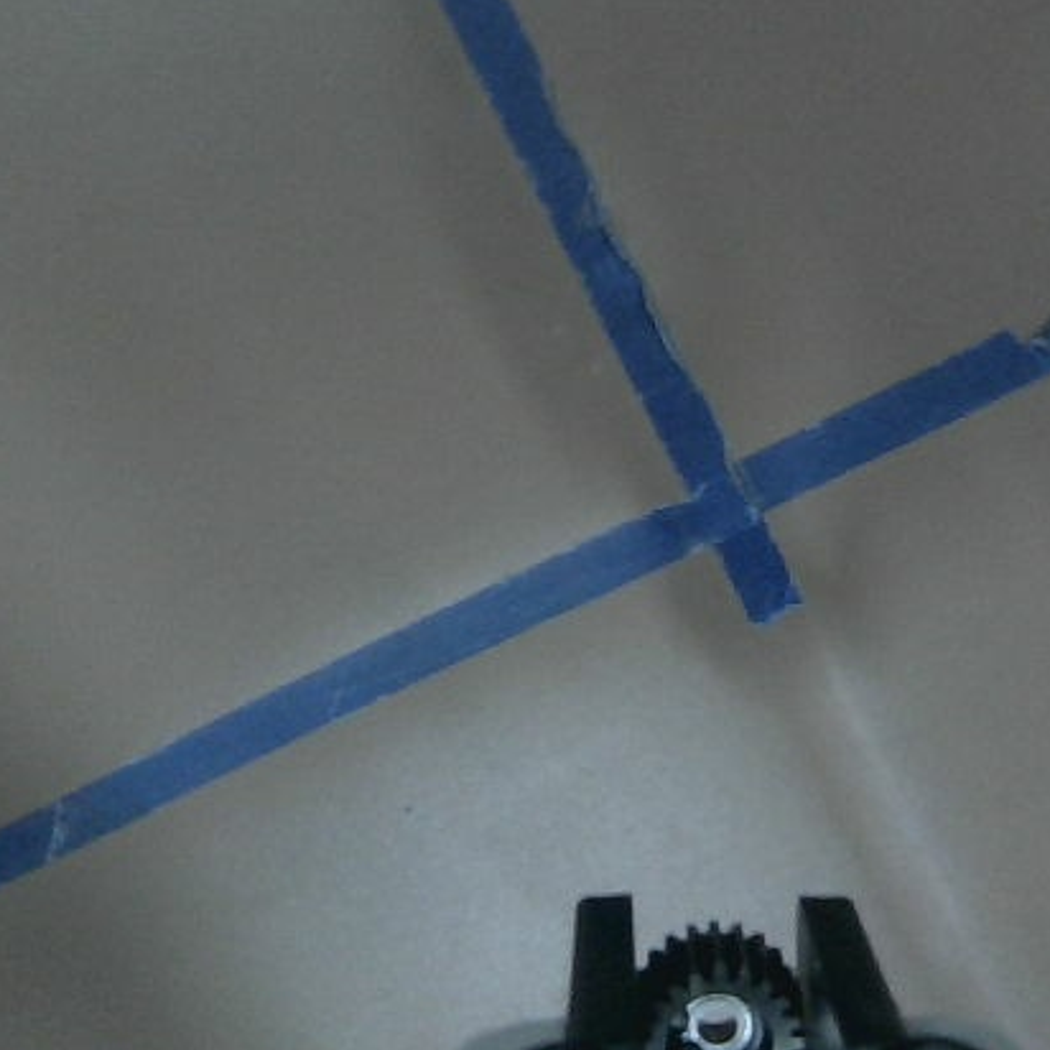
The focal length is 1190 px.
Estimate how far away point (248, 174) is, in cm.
19.6
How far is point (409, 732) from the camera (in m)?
0.214
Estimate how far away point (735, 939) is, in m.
0.148
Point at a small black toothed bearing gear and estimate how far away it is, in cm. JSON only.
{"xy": [719, 990], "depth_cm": 13.9}
